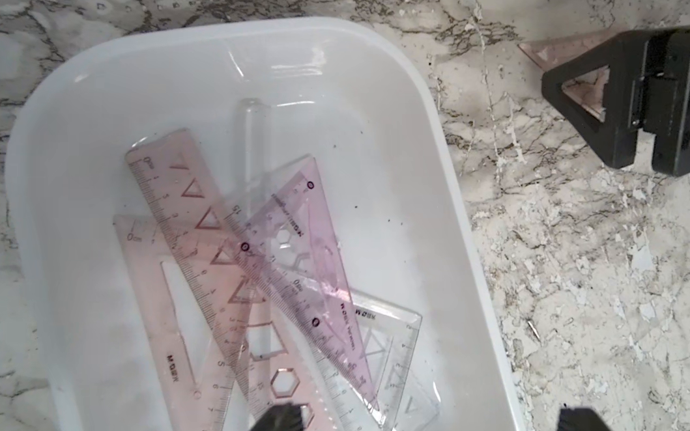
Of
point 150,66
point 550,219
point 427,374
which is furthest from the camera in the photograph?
point 550,219

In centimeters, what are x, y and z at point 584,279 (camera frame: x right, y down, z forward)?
(17.0, 4.3, 28.9)

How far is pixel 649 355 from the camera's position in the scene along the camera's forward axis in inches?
11.55

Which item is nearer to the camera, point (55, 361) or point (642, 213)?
point (55, 361)

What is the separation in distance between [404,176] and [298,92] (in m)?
0.074

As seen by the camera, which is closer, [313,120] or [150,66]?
[150,66]

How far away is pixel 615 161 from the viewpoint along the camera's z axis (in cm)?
20.9

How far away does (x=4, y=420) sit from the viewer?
228mm

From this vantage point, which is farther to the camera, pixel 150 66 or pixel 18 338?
pixel 18 338

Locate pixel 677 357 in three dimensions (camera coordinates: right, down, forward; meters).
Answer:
(0.251, 0.101, 0.298)

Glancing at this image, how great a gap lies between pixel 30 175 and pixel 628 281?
1.126ft

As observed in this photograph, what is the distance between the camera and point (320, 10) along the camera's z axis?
26.9 centimetres

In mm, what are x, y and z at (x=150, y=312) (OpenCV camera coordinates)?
(-90, 42, 237)

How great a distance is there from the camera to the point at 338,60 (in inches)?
8.73

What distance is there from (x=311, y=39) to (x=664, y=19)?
325mm

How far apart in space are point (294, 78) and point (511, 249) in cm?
16.9

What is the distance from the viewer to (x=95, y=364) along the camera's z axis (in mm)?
197

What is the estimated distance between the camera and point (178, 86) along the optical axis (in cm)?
21.7

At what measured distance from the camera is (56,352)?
0.171 m

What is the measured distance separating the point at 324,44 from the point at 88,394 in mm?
159

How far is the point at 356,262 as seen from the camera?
258mm

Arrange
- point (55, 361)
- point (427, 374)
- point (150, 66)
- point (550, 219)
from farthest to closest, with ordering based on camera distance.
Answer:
point (550, 219) → point (427, 374) → point (150, 66) → point (55, 361)

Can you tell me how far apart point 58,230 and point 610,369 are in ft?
1.056
